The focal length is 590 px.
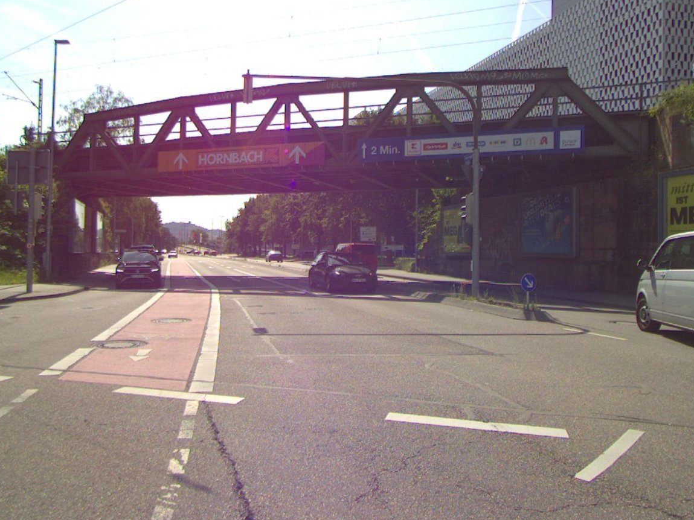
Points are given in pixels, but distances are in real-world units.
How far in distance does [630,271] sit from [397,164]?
1183 cm

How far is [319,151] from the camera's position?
26.5m

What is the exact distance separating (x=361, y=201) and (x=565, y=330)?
47.2m

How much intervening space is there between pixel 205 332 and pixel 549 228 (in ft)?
64.8

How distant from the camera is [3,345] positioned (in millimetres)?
8905

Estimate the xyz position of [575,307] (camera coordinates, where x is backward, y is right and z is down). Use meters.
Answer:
(-16.74, 6.16, 1.23)

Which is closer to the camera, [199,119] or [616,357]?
[616,357]

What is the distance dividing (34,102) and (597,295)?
141ft

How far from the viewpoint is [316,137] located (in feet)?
87.1

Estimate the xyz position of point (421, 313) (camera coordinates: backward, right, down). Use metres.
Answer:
(-14.33, 1.74, 1.20)

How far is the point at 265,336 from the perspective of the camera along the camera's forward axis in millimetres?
10290

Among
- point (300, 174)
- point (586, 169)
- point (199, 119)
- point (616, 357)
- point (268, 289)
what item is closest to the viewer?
point (616, 357)

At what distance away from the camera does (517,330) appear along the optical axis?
11727 millimetres

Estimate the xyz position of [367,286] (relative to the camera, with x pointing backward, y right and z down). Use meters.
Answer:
(-21.74, 0.70, 0.93)

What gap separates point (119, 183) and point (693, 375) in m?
36.2

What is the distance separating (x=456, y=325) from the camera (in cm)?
1218

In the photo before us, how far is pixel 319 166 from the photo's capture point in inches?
1066

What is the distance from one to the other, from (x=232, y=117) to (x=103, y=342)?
68.6 feet

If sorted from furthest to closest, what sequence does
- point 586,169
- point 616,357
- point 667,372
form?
point 586,169 > point 616,357 > point 667,372

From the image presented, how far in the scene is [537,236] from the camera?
1080 inches

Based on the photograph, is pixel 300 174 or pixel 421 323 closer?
pixel 421 323

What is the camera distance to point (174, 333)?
10.2 meters

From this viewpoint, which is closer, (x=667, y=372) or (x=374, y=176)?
(x=667, y=372)
